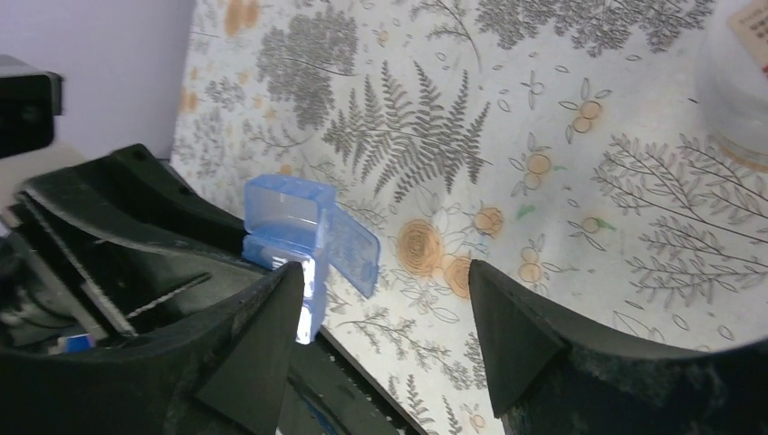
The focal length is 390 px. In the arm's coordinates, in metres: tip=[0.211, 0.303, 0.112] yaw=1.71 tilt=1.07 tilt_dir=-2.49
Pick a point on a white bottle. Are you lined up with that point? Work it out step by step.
White bottle: at (732, 81)
Where the gripper would land if it went straight down: (511, 252)
Offset right in the picture ≈ 0.098 m
Offset up in the picture ≈ 0.076 m
Picture right, in the arm's axes = (cos(yaw), sin(yaw)) = (cos(1.71), sin(1.71)) = (-0.139, 0.990)
Picture up, in the arm's axes = (-sin(yaw), cos(yaw)) = (-0.990, -0.139)
Move = offset right × picture right + offset up × picture up = 0.098 × (-0.139, 0.990) + 0.076 × (-0.990, -0.139) = (-0.089, 0.086) m
Goal = tip + move = (0.211, 0.303) + (-0.089, 0.086) = (0.122, 0.389) m
Length of the move = √((-0.089)² + 0.086²) = 0.124 m
Lined up (within 0.02 m)? 0.124 ≥ 0.02, so no
